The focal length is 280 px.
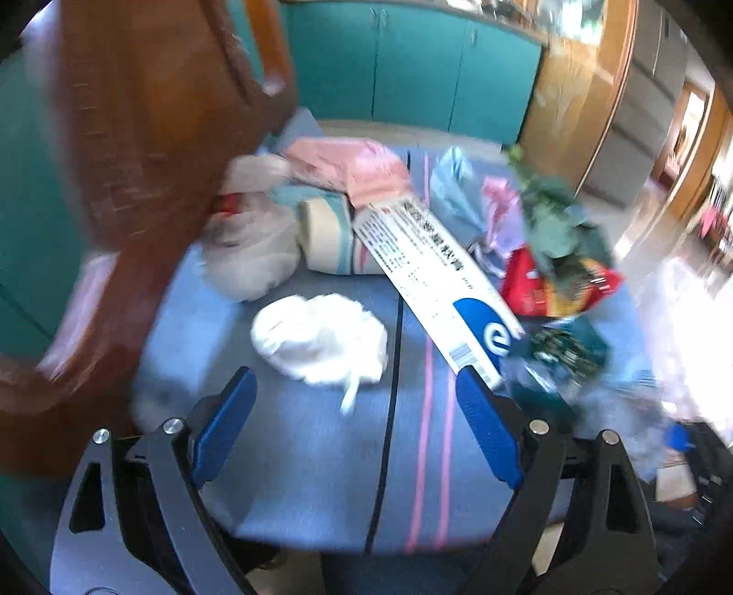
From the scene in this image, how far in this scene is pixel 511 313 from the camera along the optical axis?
165 mm

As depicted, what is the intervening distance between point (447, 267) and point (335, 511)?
0.15 m

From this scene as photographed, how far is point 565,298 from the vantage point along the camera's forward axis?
0.500 feet

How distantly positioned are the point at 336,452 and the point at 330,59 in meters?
1.54

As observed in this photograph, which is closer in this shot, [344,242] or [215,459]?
[215,459]

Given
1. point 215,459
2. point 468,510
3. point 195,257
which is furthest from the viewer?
point 195,257

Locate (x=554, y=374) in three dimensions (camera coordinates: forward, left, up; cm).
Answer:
(11.3, -10.2, -4.1)

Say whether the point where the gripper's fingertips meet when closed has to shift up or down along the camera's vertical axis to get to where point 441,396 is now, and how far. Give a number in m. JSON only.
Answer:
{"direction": "down", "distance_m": 0.027}

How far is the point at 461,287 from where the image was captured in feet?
0.53

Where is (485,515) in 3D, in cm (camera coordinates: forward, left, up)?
(10.5, -7.1, -12.0)

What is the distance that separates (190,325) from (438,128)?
5.226 ft

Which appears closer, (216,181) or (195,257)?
(216,181)

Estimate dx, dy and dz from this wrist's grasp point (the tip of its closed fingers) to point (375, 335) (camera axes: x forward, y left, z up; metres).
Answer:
(0.007, -0.010, 0.015)

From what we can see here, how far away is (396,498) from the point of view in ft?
0.39

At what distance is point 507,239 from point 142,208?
0.772 ft

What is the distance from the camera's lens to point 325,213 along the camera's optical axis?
183 millimetres

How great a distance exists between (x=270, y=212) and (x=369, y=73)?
55.14 inches

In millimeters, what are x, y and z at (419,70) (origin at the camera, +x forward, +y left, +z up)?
(1044, -325, 1119)

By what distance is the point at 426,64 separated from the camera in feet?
3.30

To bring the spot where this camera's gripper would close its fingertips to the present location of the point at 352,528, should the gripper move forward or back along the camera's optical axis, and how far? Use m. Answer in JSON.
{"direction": "back", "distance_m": 0.025}

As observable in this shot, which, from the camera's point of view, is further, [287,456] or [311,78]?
[311,78]

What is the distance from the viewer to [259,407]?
5.91 inches

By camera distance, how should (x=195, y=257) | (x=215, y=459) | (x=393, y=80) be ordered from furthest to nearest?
(x=393, y=80), (x=195, y=257), (x=215, y=459)

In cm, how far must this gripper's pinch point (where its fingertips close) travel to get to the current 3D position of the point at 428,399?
5.8

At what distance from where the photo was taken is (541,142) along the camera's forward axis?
1045 millimetres

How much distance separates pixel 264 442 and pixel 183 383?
6.8 cm

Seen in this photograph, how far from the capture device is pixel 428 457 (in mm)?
135
